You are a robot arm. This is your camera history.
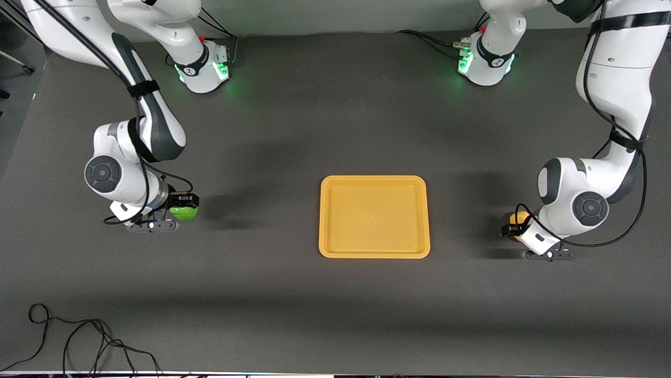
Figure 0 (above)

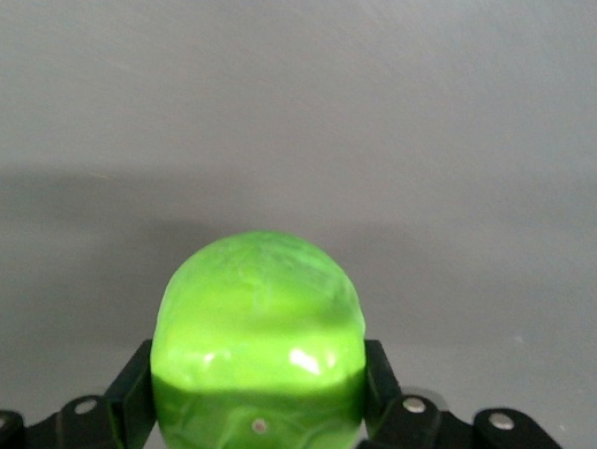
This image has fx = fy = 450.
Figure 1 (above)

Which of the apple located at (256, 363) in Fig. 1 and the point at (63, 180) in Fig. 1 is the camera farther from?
point at (63, 180) in Fig. 1
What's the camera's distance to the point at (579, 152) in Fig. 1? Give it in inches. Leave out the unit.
10.7
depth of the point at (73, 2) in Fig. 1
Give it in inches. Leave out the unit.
8.7
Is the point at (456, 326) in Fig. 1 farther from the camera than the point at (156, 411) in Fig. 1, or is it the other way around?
point at (456, 326) in Fig. 1
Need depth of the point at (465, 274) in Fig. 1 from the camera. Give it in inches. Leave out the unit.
11.3
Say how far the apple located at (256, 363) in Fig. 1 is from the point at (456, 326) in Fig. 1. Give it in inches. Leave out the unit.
8.5
